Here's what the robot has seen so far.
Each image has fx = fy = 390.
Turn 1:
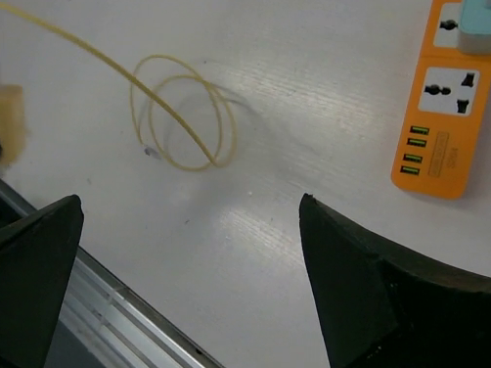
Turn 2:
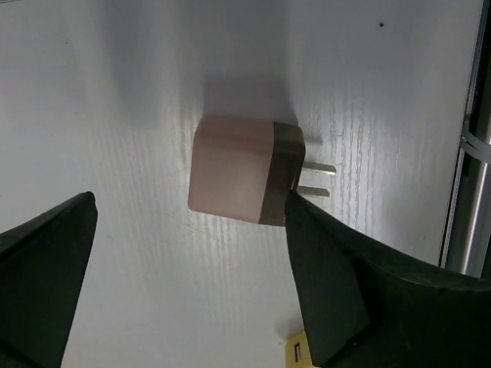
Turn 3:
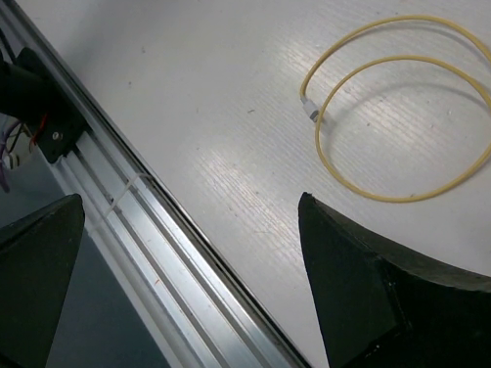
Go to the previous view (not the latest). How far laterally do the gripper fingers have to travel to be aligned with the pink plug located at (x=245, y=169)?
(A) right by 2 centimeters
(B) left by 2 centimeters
(A)
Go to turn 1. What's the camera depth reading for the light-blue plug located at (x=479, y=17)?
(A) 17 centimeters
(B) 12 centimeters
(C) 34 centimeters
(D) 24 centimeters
(D)
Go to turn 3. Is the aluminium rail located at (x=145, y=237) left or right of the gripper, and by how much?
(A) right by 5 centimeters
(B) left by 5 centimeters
(B)
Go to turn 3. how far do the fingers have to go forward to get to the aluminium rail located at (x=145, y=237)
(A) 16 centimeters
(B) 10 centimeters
(B)
